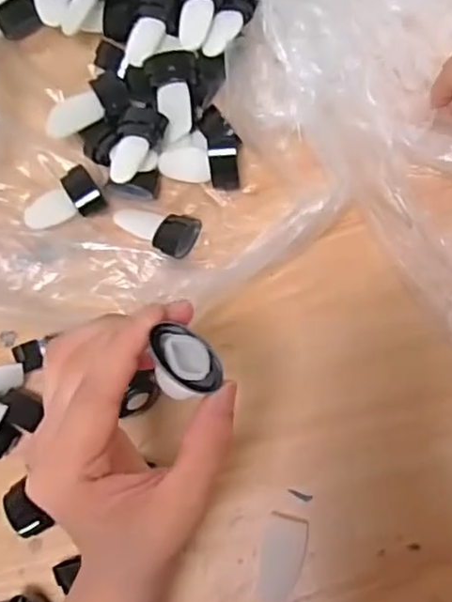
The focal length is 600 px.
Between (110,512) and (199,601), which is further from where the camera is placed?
(199,601)

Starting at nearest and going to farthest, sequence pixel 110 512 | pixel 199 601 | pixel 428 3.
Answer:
pixel 110 512 → pixel 199 601 → pixel 428 3

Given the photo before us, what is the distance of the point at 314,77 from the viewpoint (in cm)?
37.2

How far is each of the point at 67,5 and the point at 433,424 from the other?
1.241 ft

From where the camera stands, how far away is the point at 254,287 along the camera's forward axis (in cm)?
39.1

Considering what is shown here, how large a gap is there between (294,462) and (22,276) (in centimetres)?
21.1

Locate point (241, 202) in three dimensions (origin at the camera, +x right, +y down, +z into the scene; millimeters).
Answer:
(14, -62, 410)

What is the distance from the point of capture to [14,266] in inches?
16.19

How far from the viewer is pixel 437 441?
1.096 ft

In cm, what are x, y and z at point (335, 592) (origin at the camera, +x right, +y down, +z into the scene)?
(6.5, 17.3, 32.8)

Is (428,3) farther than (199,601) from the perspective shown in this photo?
Yes

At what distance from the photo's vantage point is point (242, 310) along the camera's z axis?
0.387 meters

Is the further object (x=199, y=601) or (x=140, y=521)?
(x=199, y=601)

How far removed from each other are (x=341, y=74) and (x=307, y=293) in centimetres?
13.4

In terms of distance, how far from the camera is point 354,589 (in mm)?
326

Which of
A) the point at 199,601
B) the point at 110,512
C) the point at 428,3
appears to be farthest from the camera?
the point at 428,3

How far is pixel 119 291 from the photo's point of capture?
1.316ft

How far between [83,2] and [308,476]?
353 millimetres

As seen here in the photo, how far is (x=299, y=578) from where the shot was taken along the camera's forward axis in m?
0.334

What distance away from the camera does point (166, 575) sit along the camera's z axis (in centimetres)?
34.6

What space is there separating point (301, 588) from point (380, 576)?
47mm

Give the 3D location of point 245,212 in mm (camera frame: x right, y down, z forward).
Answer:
(17, -55, 407)

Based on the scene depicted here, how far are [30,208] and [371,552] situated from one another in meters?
0.307
